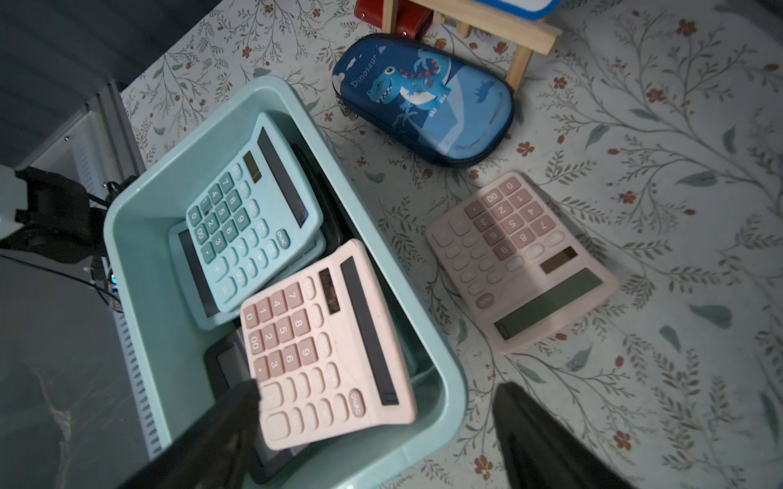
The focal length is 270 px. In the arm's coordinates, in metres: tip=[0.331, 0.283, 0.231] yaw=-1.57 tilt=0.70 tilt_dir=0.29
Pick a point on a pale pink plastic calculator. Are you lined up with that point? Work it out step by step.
Pale pink plastic calculator: pixel (528, 279)
Spot straight below the gripper: (427, 329)
Error right in the image ≈ 0.102 m
Error up in the image ≈ 0.050 m
Image right, in the arm's axes = (cos(yaw), sin(yaw)) = (cos(-1.57), sin(-1.57)) = (0.001, -1.000)
Image up, in the arm's axes = (-sin(yaw), cos(yaw)) = (1.000, 0.001)
Move = error right × image right + error up × image up = 0.102 × (0.001, -1.000) + 0.050 × (1.000, 0.001) = (0.050, -0.102) m
Target = tip + move = (0.331, 0.283) + (0.050, -0.102) = (0.381, 0.181) m
Length of the move = √(0.050² + (-0.102)²) = 0.114 m
Lined up (within 0.02 m)? 0.114 ≥ 0.02, so no
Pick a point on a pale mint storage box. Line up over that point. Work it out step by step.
Pale mint storage box: pixel (363, 457)
Spot straight below the gripper: (427, 329)
Error right in the image ≈ -0.034 m
Error up in the image ≈ -0.064 m
Image right, in the arm's axes = (cos(yaw), sin(yaw)) = (cos(-1.57), sin(-1.57)) = (0.001, -1.000)
Image up, in the arm's axes = (-sin(yaw), cos(yaw)) = (1.000, 0.001)
Move = error right × image right + error up × image up = -0.034 × (0.001, -1.000) + (-0.064) × (1.000, 0.001) = (-0.064, 0.034) m
Target = tip + move = (0.331, 0.283) + (-0.064, 0.034) = (0.267, 0.317) m
Length of the move = √((-0.064)² + 0.034²) = 0.072 m
Lined up to begin with (within 0.02 m)? 0.072 ≥ 0.02, so no
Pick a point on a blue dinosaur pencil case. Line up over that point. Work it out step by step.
Blue dinosaur pencil case: pixel (430, 99)
Spot straight below the gripper: (427, 329)
Error right in the image ≈ 0.013 m
Error up in the image ≈ 0.237 m
Image right, in the arm's axes = (cos(yaw), sin(yaw)) = (cos(-1.57), sin(-1.57)) = (0.001, -1.000)
Image up, in the arm's axes = (-sin(yaw), cos(yaw)) = (1.000, 0.001)
Move = error right × image right + error up × image up = 0.013 × (0.001, -1.000) + 0.237 × (1.000, 0.001) = (0.237, -0.013) m
Target = tip + move = (0.331, 0.283) + (0.237, -0.013) = (0.568, 0.270) m
Length of the move = √(0.237² + (-0.013)²) = 0.237 m
Lined up to begin with (within 0.02 m)? 0.237 ≥ 0.02, so no
